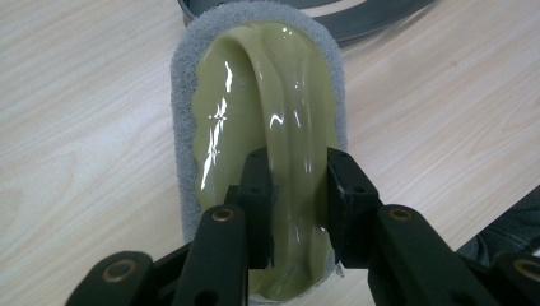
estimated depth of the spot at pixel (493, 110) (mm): 252
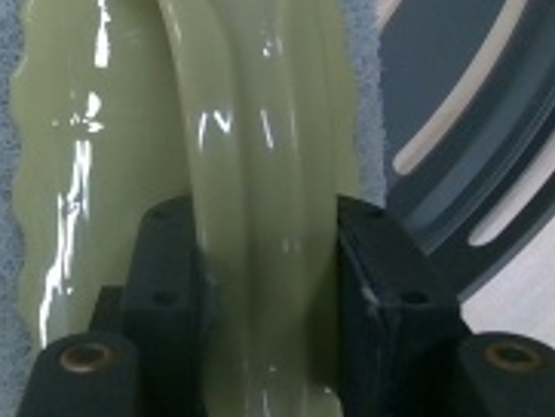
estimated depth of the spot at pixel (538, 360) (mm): 74
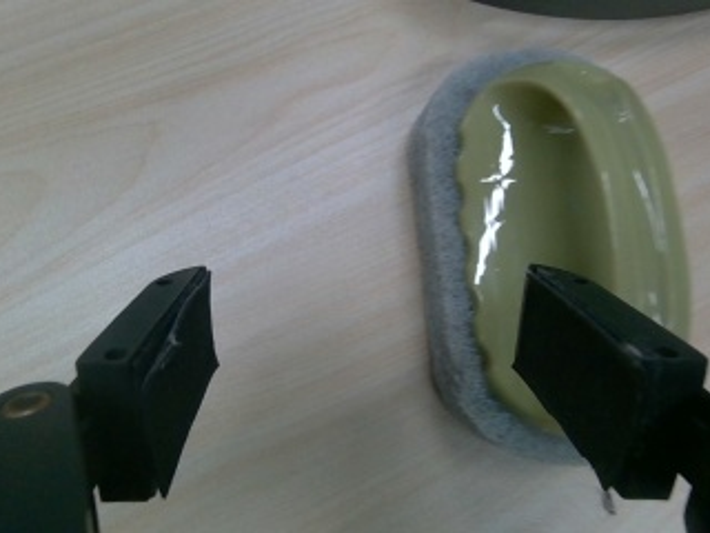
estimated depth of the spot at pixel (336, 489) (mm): 158
